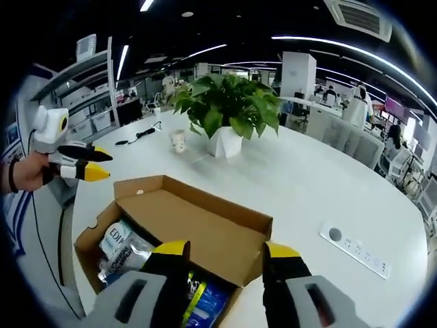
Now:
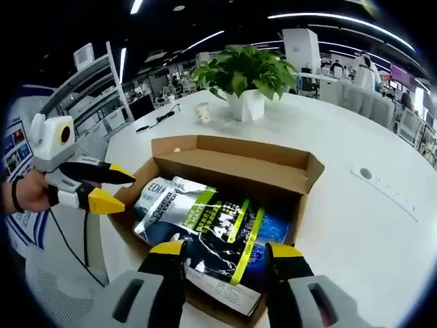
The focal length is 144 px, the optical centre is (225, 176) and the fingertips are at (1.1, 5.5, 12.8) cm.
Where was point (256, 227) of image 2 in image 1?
[195, 298]
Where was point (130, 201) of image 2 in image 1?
[94, 242]
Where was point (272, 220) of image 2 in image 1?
[213, 292]
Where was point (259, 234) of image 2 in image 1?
[197, 305]
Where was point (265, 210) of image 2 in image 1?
[207, 284]
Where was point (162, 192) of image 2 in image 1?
[120, 243]
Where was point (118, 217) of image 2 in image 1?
[85, 255]
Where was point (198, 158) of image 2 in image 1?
[158, 207]
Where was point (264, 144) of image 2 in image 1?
[225, 202]
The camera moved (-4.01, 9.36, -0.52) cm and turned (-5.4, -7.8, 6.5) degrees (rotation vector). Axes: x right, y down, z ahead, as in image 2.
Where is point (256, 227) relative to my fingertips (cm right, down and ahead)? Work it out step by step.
In image 1: (195, 298)
Lens distortion: too large to triangulate
Depth by eye ≈ 16.2 cm
Right of the camera ≈ 3.7 cm
Down from the camera ≈ 6.1 cm
From the fingertips = (right, down, depth) − fingertips = (3.7, 6.1, 16.2) − (1.1, 5.5, 12.8) = (2.6, 0.6, 3.4) cm
Is that point where the fingertips would close? no
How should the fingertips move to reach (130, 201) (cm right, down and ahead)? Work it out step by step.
In image 1: (94, 242)
Lens distortion: too large to triangulate
Depth by eye ≈ 24.1 cm
Right of the camera ≈ -19.2 cm
Down from the camera ≈ 5.1 cm
From the fingertips = (right, down, depth) − fingertips = (-19.2, 5.1, 24.1) − (1.1, 5.5, 12.8) = (-20.3, -0.4, 11.3) cm
Is that point where the fingertips would close? no
